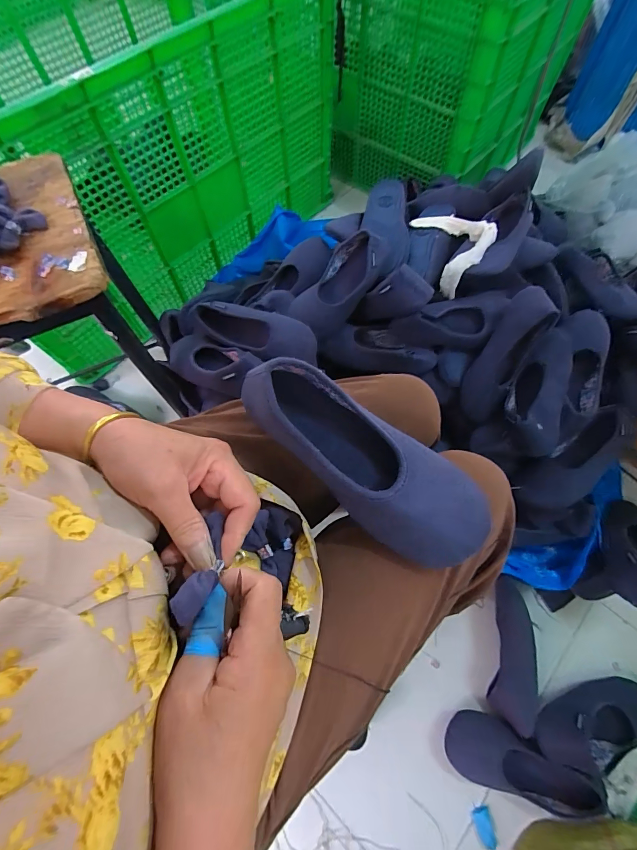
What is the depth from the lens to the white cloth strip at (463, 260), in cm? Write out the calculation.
Edges: (410, 226), (497, 226)
True size across the line of sight ≈ 17.3 cm
Size in pixels = 497 - 410 = 87 px
Focal length ≈ 360 px
Distance from the camera = focal length × true size / size in pixels = 360 × 17.3 / 87 = 71.6 cm
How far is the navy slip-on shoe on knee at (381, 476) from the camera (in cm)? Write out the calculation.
Edges: (245, 377), (480, 548)
True size across the line of sight ≈ 25.3 cm
Size in pixels = √((480 - 245)² + (548 - 377)²) = 291 px
Distance from the camera = focal length × true size / size in pixels = 360 × 25.3 / 291 = 31.3 cm
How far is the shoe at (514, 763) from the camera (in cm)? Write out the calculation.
Edges: (454, 714), (602, 812)
True size across the line of sight ≈ 29.0 cm
Size in pixels = √((602 - 454)² + (812 - 714)²) = 178 px
Distance from the camera = focal length × true size / size in pixels = 360 × 29.0 / 178 = 58.7 cm
